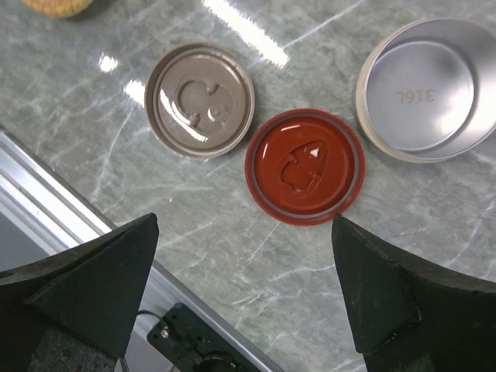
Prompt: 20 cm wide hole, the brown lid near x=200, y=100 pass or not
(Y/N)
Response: Y

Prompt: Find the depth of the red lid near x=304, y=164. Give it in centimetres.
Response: I'd estimate 31.3 cm.

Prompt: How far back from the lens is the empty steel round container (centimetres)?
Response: About 27.9 cm.

